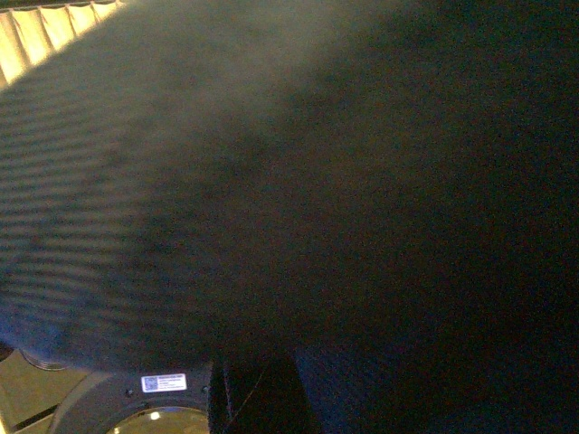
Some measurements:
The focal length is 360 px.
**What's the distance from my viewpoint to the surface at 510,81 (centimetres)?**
Approx. 5.2 cm.

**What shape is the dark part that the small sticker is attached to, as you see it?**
Curved, like part of a ring

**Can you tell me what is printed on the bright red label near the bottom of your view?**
The label is white, not red, and its print is too small to read apart from a square code.

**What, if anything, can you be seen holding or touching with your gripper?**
Can't tell; dark material blocks the view

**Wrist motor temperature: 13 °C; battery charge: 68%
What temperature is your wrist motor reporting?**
13 °C

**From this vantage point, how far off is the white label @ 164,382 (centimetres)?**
Approx. 54.2 cm.

